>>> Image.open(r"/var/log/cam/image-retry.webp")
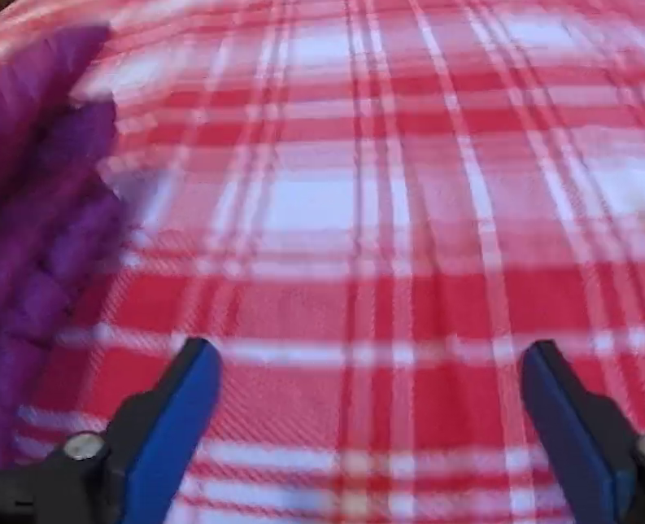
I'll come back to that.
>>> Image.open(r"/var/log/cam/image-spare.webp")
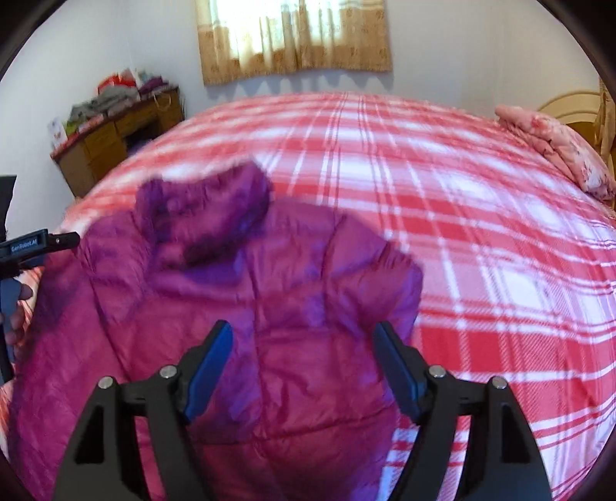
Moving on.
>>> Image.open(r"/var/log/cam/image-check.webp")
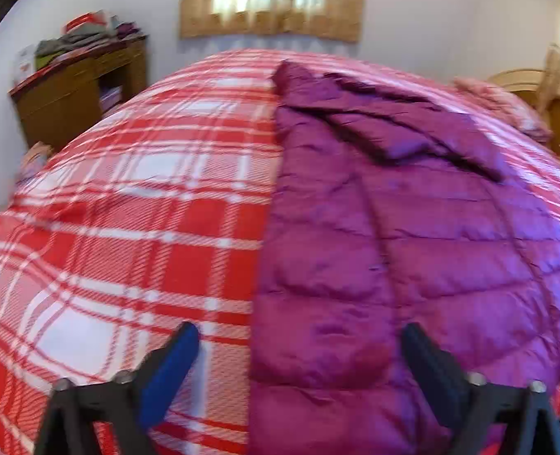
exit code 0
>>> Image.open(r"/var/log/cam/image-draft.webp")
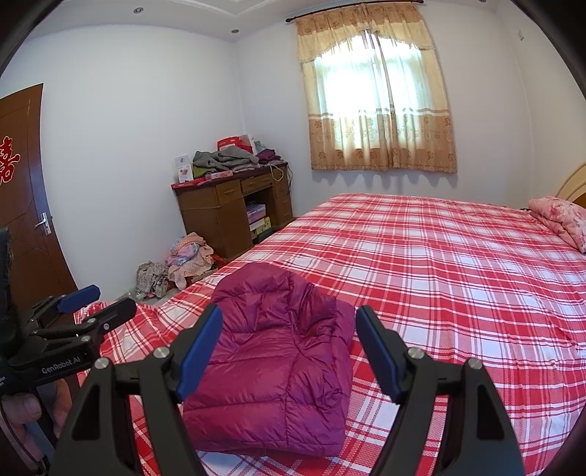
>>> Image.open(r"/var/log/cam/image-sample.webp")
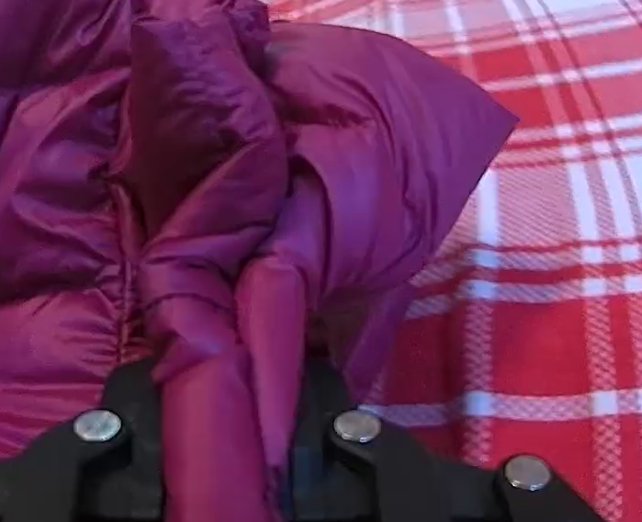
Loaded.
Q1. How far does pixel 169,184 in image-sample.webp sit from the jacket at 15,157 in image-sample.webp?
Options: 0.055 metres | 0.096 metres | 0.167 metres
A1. 0.055 metres

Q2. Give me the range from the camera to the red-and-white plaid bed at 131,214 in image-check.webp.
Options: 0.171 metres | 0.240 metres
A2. 0.171 metres

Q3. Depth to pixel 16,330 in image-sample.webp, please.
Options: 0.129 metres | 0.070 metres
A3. 0.129 metres

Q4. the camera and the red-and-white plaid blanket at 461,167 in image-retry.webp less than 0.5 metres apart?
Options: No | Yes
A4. Yes

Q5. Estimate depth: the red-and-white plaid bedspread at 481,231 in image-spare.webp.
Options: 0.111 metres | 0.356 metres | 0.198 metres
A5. 0.198 metres

